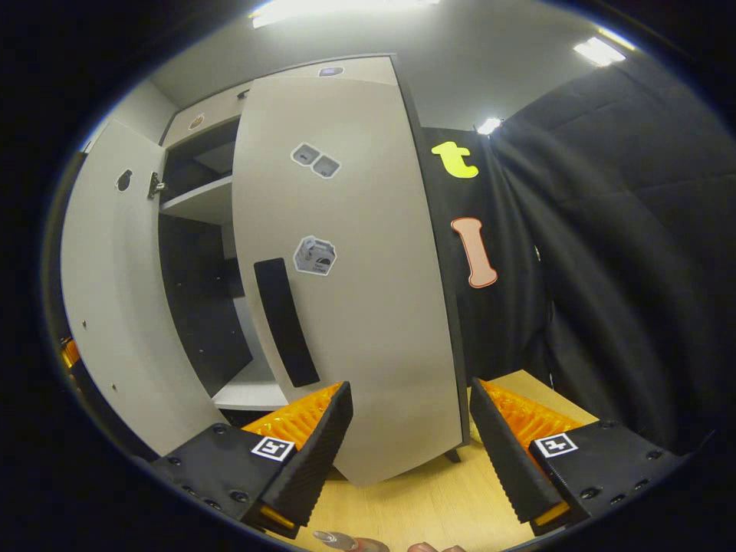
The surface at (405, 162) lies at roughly 0.32 m from the camera.
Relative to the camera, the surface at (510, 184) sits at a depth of 0.94 m.
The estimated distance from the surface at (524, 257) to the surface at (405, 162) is 0.84 m.
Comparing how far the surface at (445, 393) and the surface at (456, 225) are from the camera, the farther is the surface at (456, 225).
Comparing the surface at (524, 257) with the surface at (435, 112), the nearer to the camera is the surface at (524, 257).
